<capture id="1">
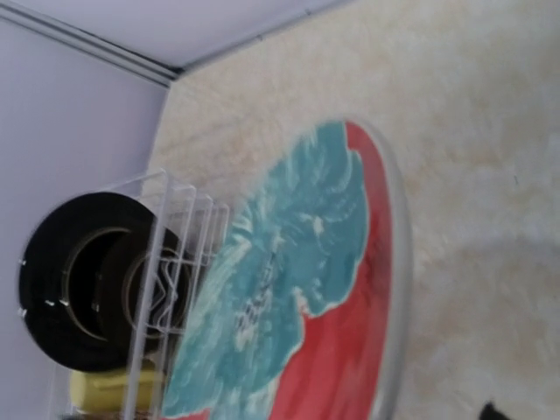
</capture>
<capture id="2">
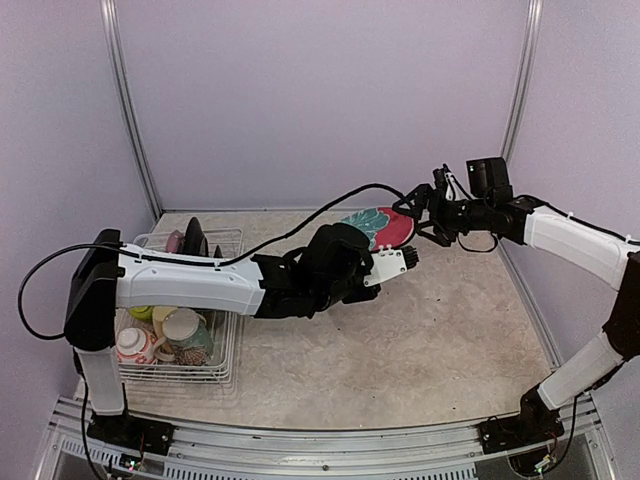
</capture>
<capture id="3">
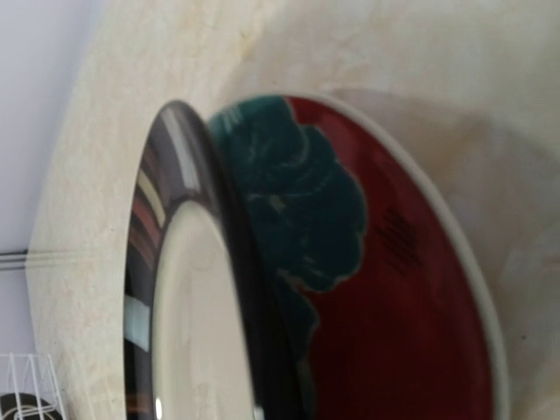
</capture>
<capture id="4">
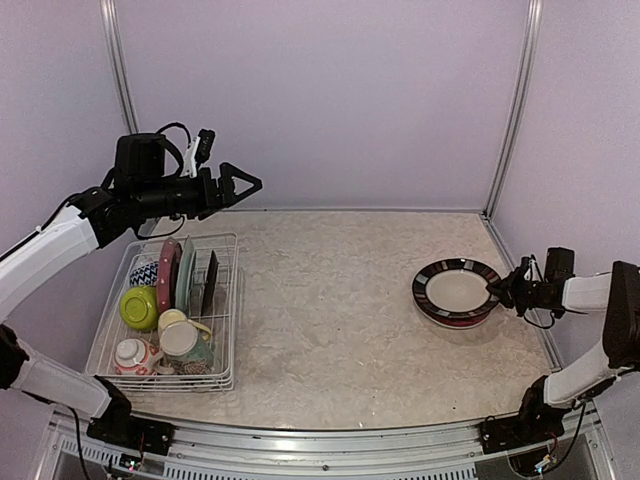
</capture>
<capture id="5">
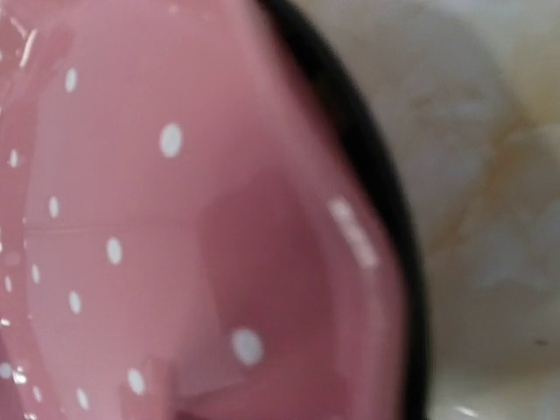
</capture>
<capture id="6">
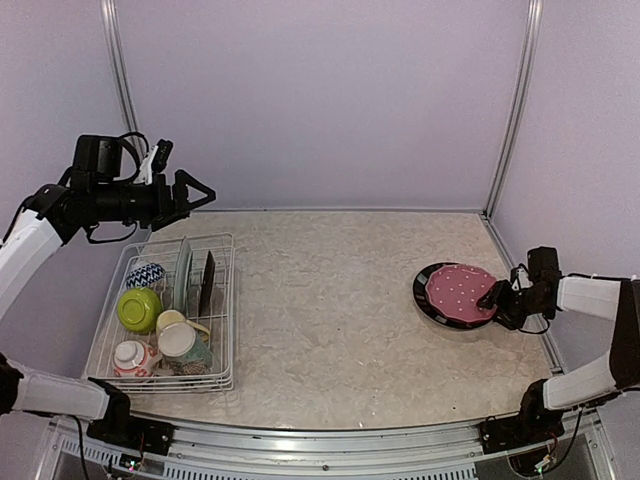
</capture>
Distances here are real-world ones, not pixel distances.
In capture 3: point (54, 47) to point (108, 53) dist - 14.2 cm
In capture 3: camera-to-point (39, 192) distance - 77.5 cm
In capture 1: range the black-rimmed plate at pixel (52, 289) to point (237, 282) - 31.6 cm
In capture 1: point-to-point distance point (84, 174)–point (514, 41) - 72.5 cm
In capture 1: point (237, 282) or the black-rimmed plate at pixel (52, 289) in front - point (237, 282)
